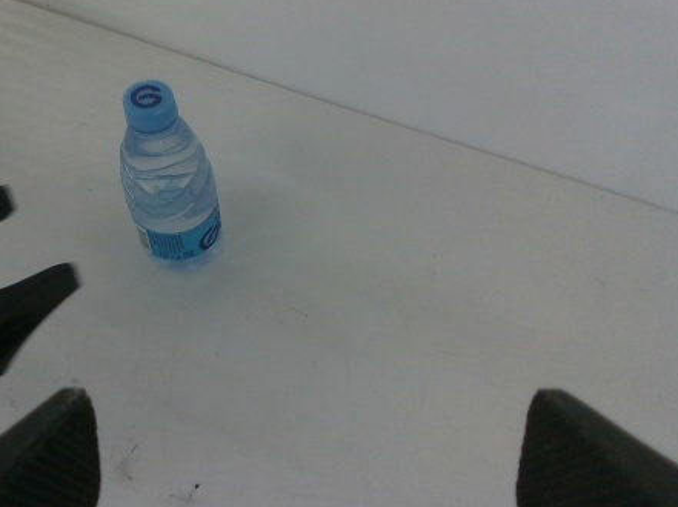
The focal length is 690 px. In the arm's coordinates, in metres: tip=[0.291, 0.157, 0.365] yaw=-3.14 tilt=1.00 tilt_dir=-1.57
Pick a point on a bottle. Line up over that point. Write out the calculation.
Bottle: at (169, 175)
Spot straight below the gripper: below the image
Gap right in the image: about -0.074 m
Gap up in the image: about 0.276 m
Image right, in the arm's axes = (cos(yaw), sin(yaw)) = (cos(-3.14), sin(-3.14)) = (-1.000, -0.002)
Image up, in the arm's axes = (-sin(yaw), cos(yaw)) = (0.002, -1.000)
Move = gap right * image right + gap up * image up = -0.074 * (-1.000, -0.002) + 0.276 * (0.002, -1.000) = (0.075, -0.276) m
New position = tip + move = (0.291, 0.157) + (0.075, -0.276) = (0.366, -0.119) m
Length of the move = sqrt(0.075^2 + (-0.276)^2) = 0.286 m
Lined up before moving (within 0.02 m)? 0.286 >= 0.02, so no
